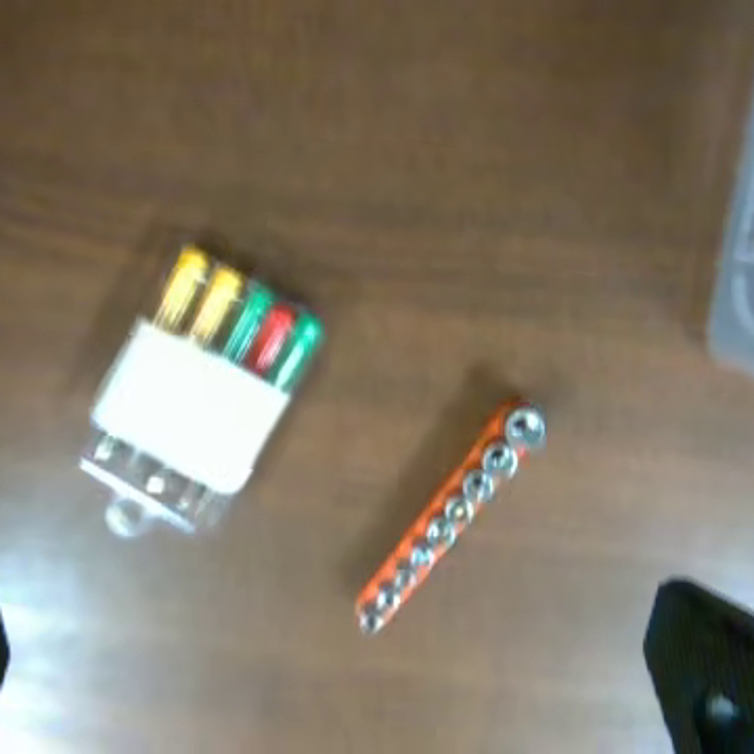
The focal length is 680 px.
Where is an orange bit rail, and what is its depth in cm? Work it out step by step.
Location: (455, 514)
Edges: (357, 614), (536, 407)
Size in pixels = sqrt((536 - 357)**2 + (614 - 407)**2) = 274 px
True size ~ 12.0 cm
Distance from the camera = focal length * true size / size in pixels = 680 * 12.0 / 274 = 29.8 cm
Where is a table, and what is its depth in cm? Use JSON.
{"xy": [329, 692], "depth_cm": 32.1}
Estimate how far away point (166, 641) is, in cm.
32.7
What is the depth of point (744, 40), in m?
0.264
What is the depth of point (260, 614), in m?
0.319
